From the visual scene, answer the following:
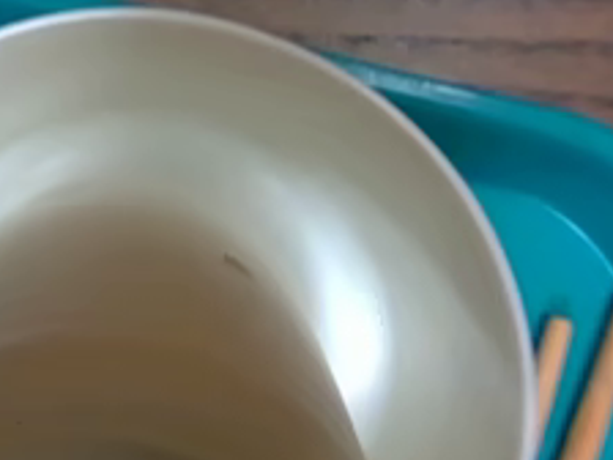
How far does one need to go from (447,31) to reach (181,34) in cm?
6.7

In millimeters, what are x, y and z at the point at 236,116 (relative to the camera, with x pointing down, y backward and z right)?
(-18, -139, -11)

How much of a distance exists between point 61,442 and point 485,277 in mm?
80

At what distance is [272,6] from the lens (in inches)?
7.01

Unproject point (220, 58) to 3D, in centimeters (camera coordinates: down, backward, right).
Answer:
(-2.6, -13.5, -1.3)

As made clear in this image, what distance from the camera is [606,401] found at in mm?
182

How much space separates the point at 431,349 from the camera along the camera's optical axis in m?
0.144

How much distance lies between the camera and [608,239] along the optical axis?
18.2 centimetres

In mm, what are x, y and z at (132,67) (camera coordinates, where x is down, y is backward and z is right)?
(-25, -135, -27)

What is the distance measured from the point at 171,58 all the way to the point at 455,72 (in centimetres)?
6.7

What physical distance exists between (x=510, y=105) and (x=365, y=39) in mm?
30

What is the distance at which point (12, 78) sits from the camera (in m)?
0.130

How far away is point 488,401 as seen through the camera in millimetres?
141

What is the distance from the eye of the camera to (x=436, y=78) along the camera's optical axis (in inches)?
7.15

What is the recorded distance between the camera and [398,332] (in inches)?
5.71

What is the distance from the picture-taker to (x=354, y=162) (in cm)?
13.8
